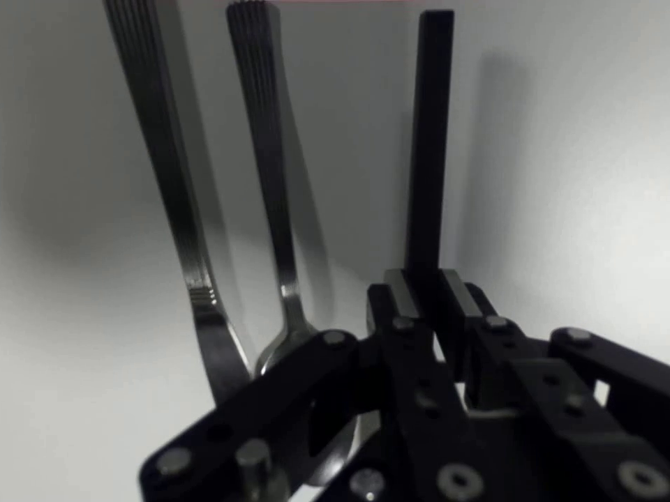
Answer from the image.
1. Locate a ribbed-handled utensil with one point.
<161, 160>
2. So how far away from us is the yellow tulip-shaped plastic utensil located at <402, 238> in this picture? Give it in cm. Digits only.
Not in this picture.
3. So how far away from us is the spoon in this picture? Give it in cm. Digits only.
17.1
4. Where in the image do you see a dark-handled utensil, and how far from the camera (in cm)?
<430, 139>, 15.5 cm
